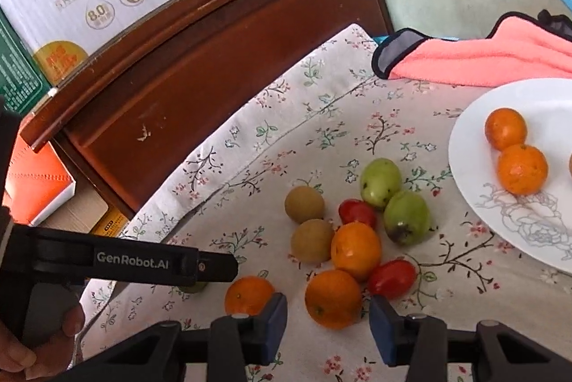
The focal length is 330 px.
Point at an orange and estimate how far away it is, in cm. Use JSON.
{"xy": [333, 294], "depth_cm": 16.7}
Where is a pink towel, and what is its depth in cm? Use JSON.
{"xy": [521, 50], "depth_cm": 24.7}
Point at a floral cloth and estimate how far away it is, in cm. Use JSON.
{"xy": [325, 117], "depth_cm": 33.5}
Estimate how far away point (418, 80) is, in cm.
31.9
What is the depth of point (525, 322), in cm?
14.1
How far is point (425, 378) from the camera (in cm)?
6.3
